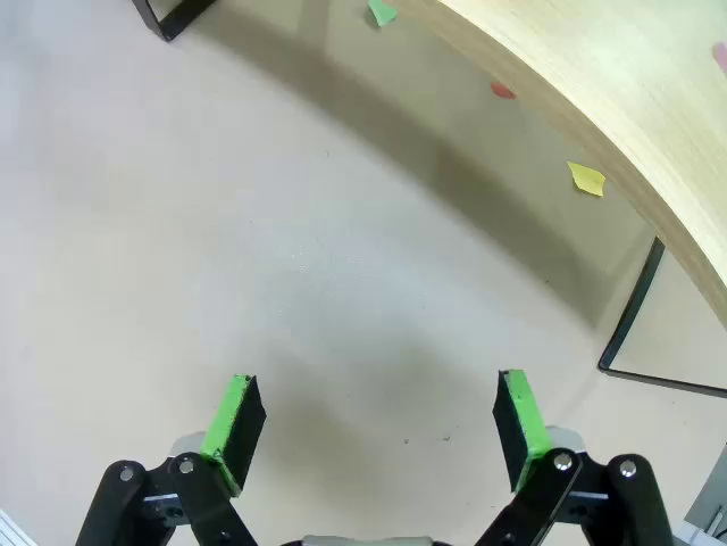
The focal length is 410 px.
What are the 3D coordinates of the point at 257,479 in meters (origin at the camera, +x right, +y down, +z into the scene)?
(-0.066, 0.123, 0.228)

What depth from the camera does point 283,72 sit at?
24.3 cm

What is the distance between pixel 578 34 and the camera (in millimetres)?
91

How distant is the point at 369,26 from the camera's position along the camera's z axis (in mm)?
250

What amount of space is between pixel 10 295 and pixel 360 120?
0.278 meters

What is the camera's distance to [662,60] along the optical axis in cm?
9.4

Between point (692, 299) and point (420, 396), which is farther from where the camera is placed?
point (692, 299)

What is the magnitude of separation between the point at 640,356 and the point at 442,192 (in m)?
0.194

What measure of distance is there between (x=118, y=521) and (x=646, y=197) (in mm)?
163

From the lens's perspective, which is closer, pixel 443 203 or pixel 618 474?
pixel 618 474

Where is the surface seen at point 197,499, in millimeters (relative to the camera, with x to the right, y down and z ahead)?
(-37, 49, 78)

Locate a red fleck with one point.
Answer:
(502,90)

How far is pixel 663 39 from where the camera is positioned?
0.313ft

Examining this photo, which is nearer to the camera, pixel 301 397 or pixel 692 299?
pixel 301 397

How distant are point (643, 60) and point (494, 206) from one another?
159 mm

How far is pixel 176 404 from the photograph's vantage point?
226 millimetres

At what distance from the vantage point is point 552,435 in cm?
9.9

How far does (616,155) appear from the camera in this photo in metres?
0.096
